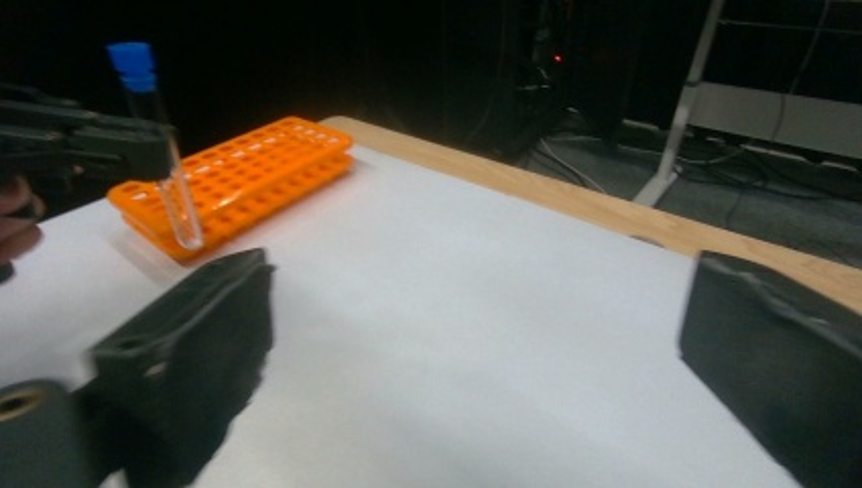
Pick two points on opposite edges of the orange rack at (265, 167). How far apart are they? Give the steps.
Physical size ≈ 24.1 cm
Edge pixels: (136, 229), (351, 142)
Size in pixels = √((351 − 136)² + (229 − 142)²) = 232 px
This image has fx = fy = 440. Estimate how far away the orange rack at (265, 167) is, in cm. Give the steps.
Distance = focal length × physical size / size in pixels = 440 × 24.1 / 232 = 45.7 cm
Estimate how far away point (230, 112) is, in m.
1.25
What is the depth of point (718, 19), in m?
1.32
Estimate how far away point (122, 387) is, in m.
0.06
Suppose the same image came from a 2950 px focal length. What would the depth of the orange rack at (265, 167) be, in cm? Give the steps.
Distance = focal length × physical size / size in pixels = 2950 × 24.1 / 232 = 306.4 cm
